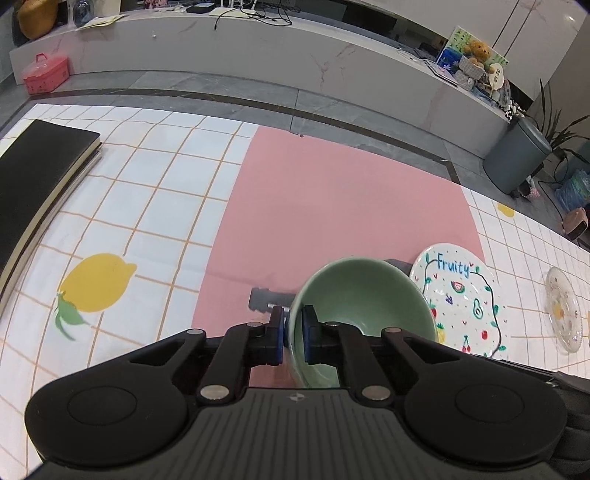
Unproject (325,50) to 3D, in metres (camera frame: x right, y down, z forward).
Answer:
(0.124, -0.825, 0.944)

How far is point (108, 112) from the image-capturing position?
26.7cm

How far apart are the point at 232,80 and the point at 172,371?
1.299 m

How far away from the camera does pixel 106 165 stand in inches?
8.78

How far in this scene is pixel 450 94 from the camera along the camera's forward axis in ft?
3.301

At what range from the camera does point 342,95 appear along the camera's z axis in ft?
3.687

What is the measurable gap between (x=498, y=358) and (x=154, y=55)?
1.530m

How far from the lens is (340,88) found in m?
1.096

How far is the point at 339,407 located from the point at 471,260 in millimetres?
267

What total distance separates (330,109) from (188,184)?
3.441 ft

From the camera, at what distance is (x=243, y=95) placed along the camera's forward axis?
39.93 inches

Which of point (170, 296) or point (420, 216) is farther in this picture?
point (420, 216)

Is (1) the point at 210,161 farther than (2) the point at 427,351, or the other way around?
(1) the point at 210,161

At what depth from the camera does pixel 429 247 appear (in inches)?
9.45

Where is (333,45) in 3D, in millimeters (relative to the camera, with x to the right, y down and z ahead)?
(160, -838, 921)

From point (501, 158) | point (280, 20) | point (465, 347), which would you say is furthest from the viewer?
point (501, 158)

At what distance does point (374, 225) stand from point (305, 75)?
3.571 feet

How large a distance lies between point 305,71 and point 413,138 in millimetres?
584

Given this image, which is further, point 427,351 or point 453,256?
point 453,256

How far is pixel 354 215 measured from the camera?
0.847 ft

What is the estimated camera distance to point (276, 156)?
27.7 cm

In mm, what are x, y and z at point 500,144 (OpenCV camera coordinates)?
(1092, -543, 1088)

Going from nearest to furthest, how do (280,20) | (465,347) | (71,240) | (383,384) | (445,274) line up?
(383,384)
(71,240)
(465,347)
(445,274)
(280,20)
